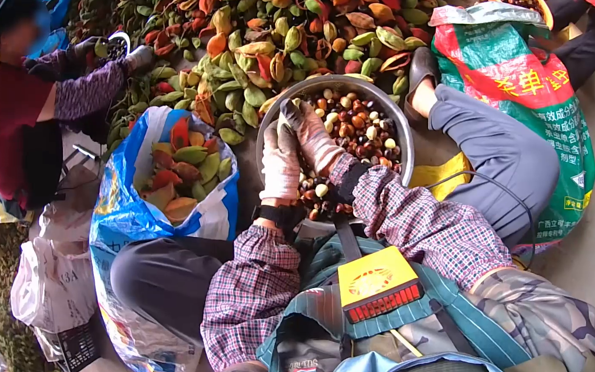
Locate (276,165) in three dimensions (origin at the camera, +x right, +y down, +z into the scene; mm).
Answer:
(-31, -31, 387)

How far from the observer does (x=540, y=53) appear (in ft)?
1.182

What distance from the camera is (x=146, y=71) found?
2.284 ft

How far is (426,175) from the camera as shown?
599 mm

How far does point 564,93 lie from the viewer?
30.0 cm

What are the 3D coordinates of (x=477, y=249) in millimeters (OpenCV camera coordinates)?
(203, 72, 241)

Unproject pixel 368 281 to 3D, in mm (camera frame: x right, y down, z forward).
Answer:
(79, 108, 274)

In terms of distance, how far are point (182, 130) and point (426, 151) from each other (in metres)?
0.647

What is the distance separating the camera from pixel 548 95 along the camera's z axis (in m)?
0.322

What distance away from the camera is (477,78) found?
467 millimetres

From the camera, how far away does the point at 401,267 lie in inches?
10.57

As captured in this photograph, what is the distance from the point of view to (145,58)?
0.662 meters

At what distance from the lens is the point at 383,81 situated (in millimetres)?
615

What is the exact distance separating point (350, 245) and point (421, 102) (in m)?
0.399

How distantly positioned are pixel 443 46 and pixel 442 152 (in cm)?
27.4

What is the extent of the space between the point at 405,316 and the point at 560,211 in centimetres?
53.4

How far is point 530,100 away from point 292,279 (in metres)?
0.585

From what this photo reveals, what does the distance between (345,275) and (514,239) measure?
0.279 metres
